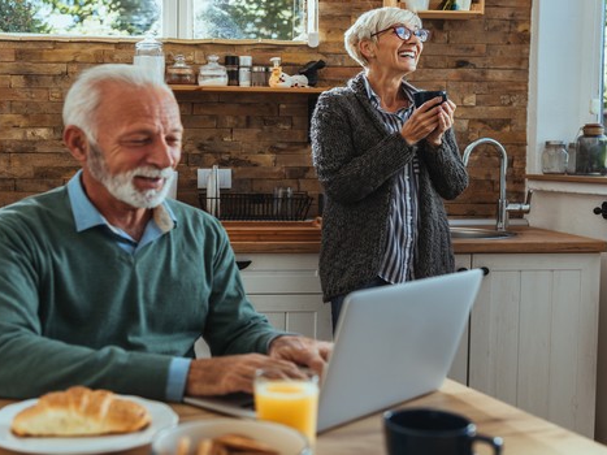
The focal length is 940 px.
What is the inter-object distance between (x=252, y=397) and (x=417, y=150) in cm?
160

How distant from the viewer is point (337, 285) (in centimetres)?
270

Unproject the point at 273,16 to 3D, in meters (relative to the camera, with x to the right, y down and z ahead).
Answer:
(-0.11, -0.80, 3.56)

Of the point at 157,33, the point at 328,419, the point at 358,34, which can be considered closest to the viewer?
the point at 328,419

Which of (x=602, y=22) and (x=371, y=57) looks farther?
(x=602, y=22)

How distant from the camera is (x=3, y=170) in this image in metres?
3.38

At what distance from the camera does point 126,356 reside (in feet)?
4.43

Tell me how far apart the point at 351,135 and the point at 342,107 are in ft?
0.28

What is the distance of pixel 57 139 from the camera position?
3.39 metres

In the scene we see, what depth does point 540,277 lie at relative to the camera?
122 inches

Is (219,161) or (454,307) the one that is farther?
(219,161)

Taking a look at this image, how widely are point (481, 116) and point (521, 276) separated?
31.4 inches

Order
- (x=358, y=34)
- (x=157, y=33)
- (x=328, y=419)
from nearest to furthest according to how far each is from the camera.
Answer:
1. (x=328, y=419)
2. (x=358, y=34)
3. (x=157, y=33)

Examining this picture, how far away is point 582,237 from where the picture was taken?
128 inches

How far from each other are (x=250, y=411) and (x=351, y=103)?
159 cm

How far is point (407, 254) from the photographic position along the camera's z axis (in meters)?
2.72

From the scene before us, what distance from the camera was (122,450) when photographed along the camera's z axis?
110cm

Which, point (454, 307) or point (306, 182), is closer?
point (454, 307)

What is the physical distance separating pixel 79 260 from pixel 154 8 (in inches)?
81.5

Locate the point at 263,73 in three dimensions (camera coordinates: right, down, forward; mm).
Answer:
(-146, -556, 3378)

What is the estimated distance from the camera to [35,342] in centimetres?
138

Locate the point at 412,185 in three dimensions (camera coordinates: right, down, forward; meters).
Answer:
(0.32, -0.12, 2.77)

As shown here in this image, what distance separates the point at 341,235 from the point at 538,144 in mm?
1230
